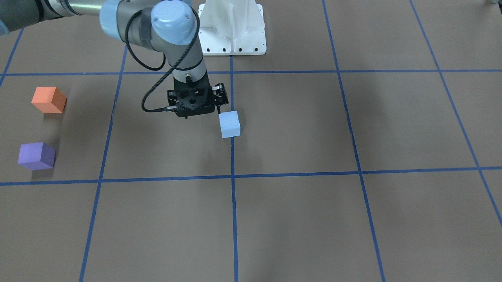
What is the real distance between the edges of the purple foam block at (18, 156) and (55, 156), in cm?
8.6
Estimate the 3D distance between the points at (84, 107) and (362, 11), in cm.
115.4
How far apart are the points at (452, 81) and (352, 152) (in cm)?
52.5
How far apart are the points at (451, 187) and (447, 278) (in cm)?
27.3
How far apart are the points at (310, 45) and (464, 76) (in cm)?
60.6
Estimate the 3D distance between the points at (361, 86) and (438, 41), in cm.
43.4
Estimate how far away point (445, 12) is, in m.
1.19
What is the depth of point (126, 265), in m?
0.72
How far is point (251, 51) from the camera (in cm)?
102.8
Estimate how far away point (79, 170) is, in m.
0.82
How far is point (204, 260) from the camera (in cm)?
73.3
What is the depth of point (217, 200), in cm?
80.5
